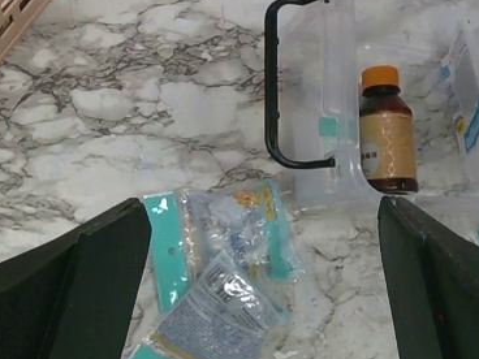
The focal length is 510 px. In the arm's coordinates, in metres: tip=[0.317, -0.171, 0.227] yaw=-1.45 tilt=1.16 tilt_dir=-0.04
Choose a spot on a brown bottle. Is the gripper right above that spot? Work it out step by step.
Brown bottle: at (388, 141)
Spot straight below the gripper: (164, 248)
Gap right in the picture ≈ 0.151 m
Gap up in the picture ≈ 0.076 m
Picture right, in the arm's axes = (cos(yaw), sin(yaw)) = (cos(-1.45), sin(-1.45)) = (0.121, -0.993)
Picture up, in the arm's axes = (-sin(yaw), cos(yaw)) = (0.993, 0.121)
Move = gap right * picture right + gap up * picture up = 0.151 * (0.121, -0.993) + 0.076 * (0.993, 0.121) = (0.094, -0.141) m
Target = tip + move = (0.317, -0.171) + (0.094, -0.141) = (0.411, -0.312) m
Length of the move = sqrt(0.094^2 + (-0.141)^2) = 0.169 m
Lined up (within 0.02 m)? 0.169 >= 0.02, so no
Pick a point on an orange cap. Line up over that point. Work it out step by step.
Orange cap: at (376, 76)
Spot straight below the gripper: (164, 248)
Gap right in the picture ≈ 0.149 m
Gap up in the picture ≈ 0.130 m
Picture right, in the arm's axes = (cos(yaw), sin(yaw)) = (cos(-1.45), sin(-1.45)) = (0.121, -0.993)
Picture up, in the arm's axes = (-sin(yaw), cos(yaw)) = (0.993, 0.121)
Move = gap right * picture right + gap up * picture up = 0.149 * (0.121, -0.993) + 0.130 * (0.993, 0.121) = (0.147, -0.132) m
Target = tip + move = (0.317, -0.171) + (0.147, -0.132) = (0.464, -0.303) m
Length of the move = sqrt(0.147^2 + (-0.132)^2) = 0.198 m
Lined up before the move (within 0.02 m)? 0.198 >= 0.02, so no
